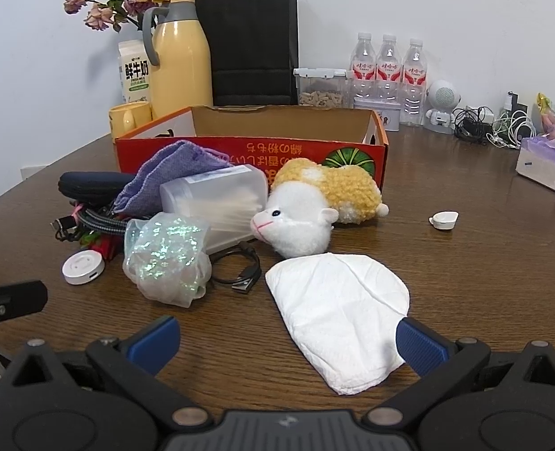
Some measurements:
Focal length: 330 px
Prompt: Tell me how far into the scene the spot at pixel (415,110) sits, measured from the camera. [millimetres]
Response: 733

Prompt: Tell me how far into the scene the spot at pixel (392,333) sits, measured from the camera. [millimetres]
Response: 176

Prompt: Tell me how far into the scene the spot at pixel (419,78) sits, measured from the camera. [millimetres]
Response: 681

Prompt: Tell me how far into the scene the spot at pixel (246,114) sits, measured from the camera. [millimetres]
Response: 556

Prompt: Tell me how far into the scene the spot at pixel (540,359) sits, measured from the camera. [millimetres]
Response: 65

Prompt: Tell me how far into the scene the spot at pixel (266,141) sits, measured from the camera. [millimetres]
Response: 339

